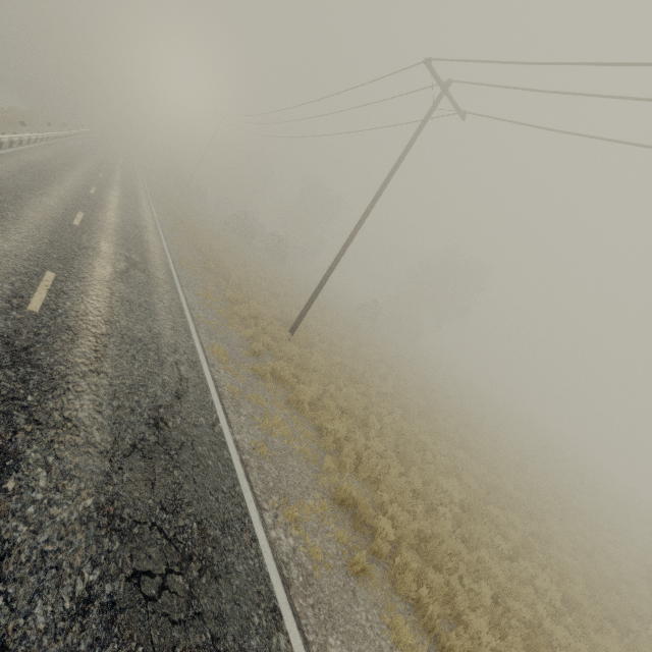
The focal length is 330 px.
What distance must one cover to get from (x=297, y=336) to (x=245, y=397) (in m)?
7.48

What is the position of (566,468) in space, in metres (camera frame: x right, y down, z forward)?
(17.34, 10.23, 23.47)

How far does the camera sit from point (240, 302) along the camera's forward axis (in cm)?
1549

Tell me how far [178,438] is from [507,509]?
11.7m

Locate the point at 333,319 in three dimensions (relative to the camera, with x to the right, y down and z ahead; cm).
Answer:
(59, -51, 2498)

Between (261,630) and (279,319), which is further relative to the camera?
(279,319)

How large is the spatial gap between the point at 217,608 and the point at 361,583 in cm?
274

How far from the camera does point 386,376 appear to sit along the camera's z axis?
18578mm

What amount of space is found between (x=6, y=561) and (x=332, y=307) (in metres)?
29.0

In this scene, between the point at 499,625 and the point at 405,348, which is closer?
the point at 499,625

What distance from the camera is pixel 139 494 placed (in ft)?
14.5

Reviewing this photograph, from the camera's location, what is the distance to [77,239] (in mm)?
10922

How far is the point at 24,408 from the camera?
4.58 metres

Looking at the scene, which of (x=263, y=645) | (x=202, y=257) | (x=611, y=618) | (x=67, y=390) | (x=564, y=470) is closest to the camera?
(x=263, y=645)

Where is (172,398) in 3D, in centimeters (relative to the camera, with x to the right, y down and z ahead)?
(-311, 148, 661)

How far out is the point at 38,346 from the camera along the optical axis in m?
5.73

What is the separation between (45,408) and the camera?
4.76m

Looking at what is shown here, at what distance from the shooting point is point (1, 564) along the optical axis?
3.07 metres

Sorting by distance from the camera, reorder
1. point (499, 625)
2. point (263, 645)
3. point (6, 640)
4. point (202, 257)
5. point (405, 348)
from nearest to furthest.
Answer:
1. point (6, 640)
2. point (263, 645)
3. point (499, 625)
4. point (202, 257)
5. point (405, 348)

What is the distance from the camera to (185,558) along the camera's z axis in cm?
407
